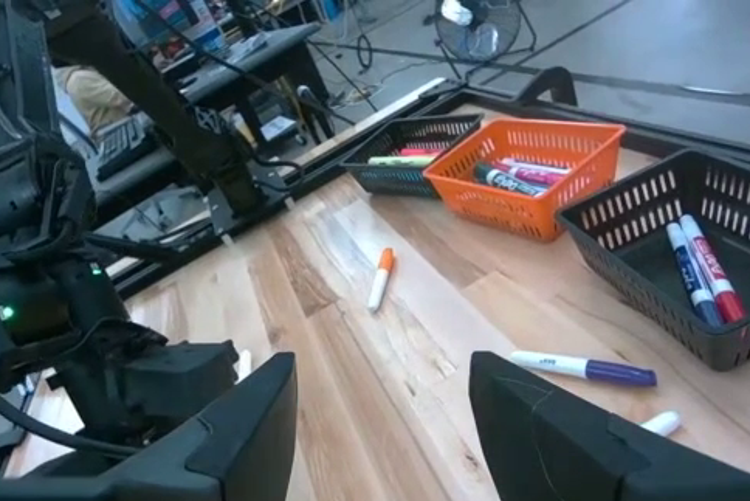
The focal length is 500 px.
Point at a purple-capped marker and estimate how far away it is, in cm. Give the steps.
Pixel: (589, 369)
Endpoints: (510, 358), (655, 379)
Apparent size = √((655 - 510)² + (379 - 358)²) = 147 px
True size ≈ 8.7 cm
Depth = focal length × true size / apparent size = 500 × 8.7 / 147 = 29.6 cm
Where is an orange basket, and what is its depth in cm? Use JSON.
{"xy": [575, 146], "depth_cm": 46.2}
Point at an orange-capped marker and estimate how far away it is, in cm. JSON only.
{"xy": [386, 262], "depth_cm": 50.0}
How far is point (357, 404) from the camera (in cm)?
38.5
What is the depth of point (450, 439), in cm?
32.4
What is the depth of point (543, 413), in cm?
7.6
